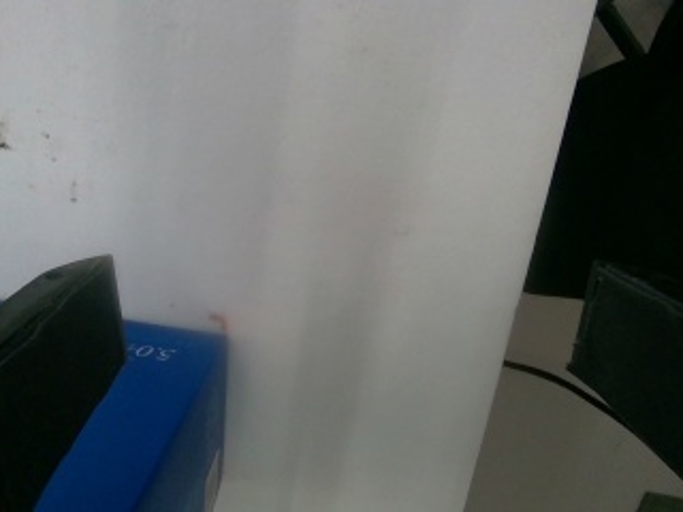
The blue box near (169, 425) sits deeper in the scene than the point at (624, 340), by 8.2 cm.
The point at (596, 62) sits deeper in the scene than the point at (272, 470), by 48.4 cm.
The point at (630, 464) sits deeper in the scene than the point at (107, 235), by 83.5 cm.
